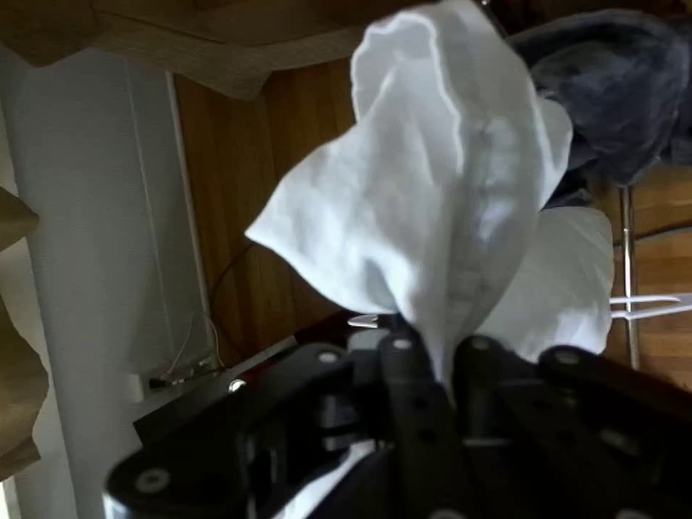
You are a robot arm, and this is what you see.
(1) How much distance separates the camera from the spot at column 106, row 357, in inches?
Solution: 50.9in
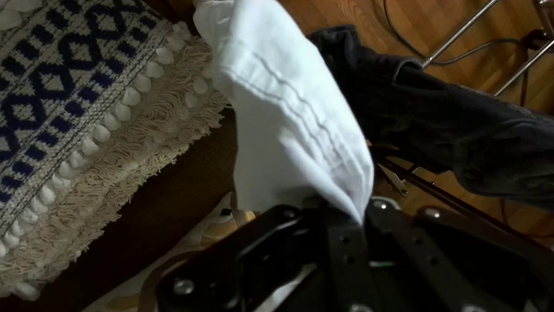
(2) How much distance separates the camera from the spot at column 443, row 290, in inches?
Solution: 3.0in
